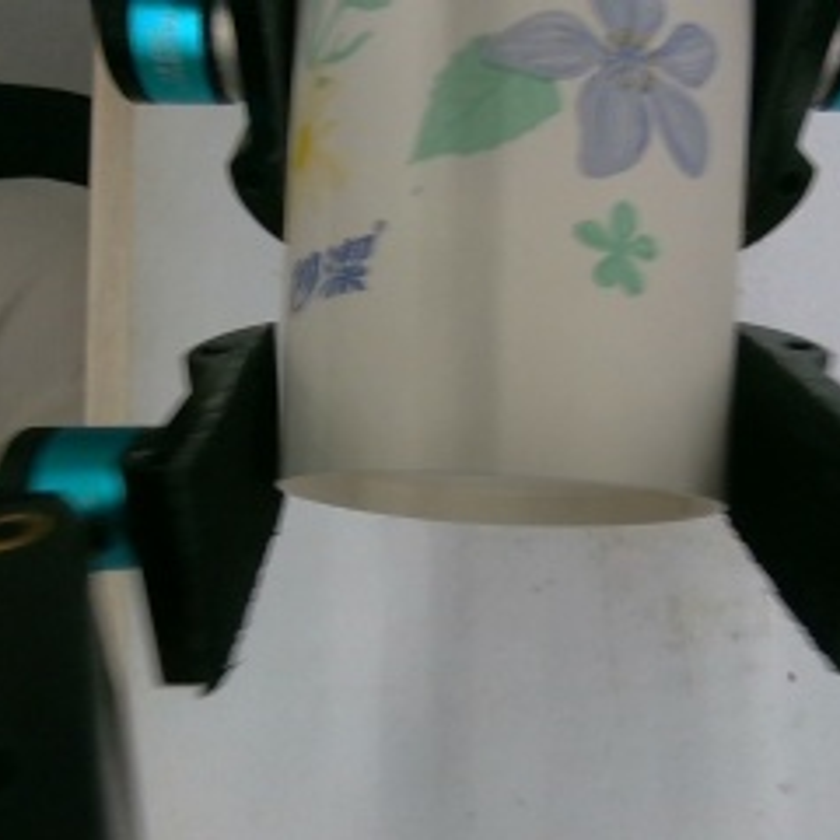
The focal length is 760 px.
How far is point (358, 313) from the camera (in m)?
0.072
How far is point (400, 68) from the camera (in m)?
0.072
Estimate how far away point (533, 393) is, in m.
0.067
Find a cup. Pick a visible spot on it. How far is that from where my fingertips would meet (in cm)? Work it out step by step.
Where the fingertips would meet: pixel (496, 477), depth ≈ 11.2 cm
Cup: pixel (516, 138), depth ≈ 6.9 cm
Forward = object depth - fingertip depth = 6.9 - 11.2 = -4.3 cm
Right of the fingertips ≈ -0.2 cm
Down from the fingertips ≈ -3.4 cm
Distance = √(forward² + right² + down²) = √((-4.3)² + (-0.2)² + (-3.4)²) = 5.5 cm
